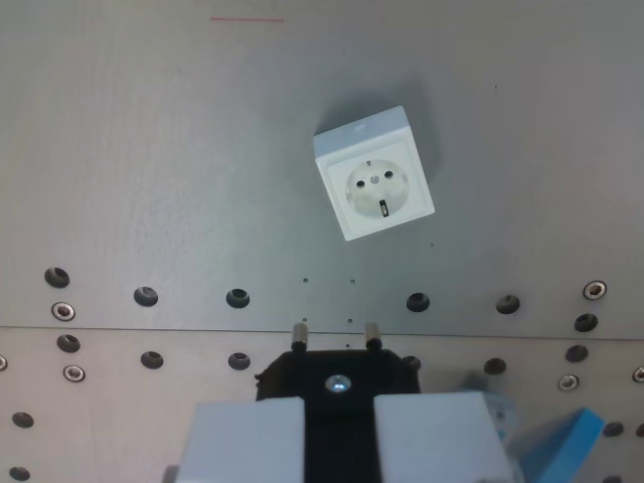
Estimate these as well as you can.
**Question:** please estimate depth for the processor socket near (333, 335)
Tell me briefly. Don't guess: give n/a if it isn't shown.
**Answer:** n/a

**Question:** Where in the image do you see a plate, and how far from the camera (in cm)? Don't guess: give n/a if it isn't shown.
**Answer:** (151, 151), 41.5 centimetres

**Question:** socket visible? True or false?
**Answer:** true

